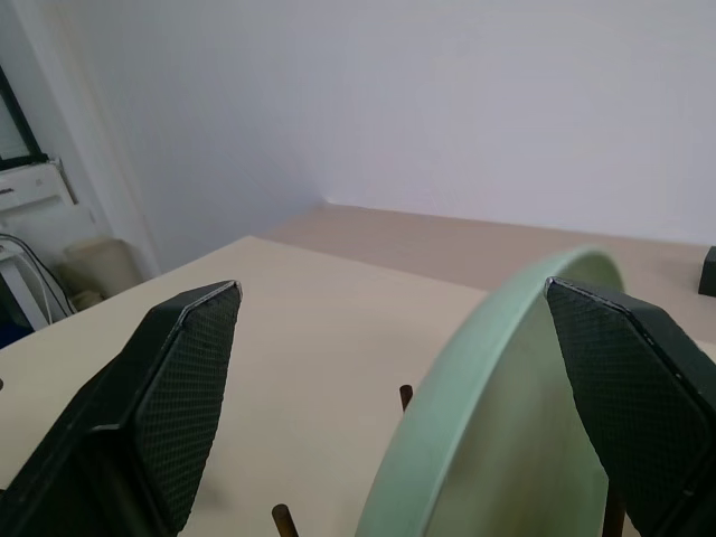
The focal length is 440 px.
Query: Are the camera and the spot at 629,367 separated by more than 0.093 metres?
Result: No.
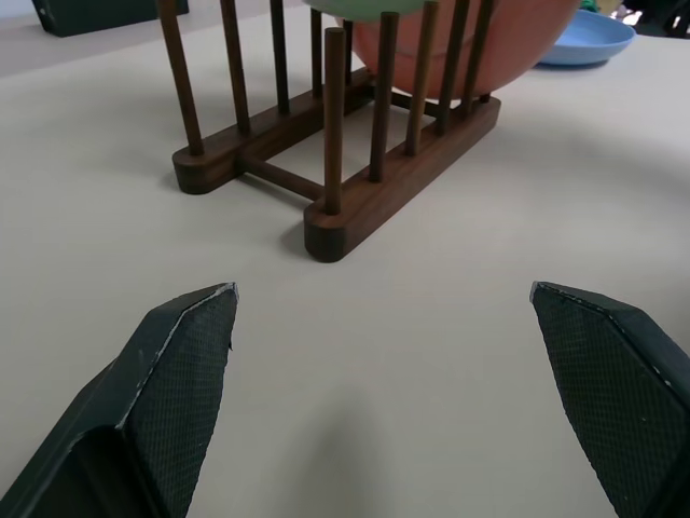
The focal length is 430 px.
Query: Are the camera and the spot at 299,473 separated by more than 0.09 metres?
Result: Yes.
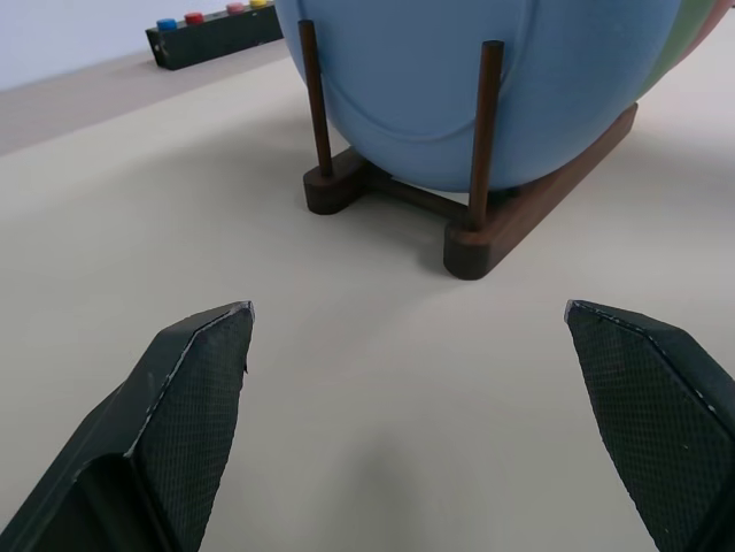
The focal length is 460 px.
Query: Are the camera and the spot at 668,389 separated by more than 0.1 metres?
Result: No.
